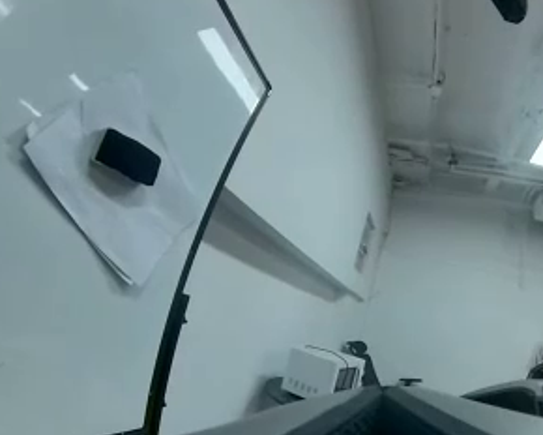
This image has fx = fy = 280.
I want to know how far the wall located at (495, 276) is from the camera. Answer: 2.43 m
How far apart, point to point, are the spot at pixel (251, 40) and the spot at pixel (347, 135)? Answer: 1.06 m
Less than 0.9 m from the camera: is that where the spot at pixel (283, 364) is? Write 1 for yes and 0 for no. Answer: 0
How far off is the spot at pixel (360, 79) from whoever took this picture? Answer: 1.85 m
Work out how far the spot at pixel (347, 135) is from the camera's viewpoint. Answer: 1.84 m
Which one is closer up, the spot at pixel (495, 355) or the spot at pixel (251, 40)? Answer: the spot at pixel (251, 40)
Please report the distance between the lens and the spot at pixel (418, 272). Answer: 2.89 m
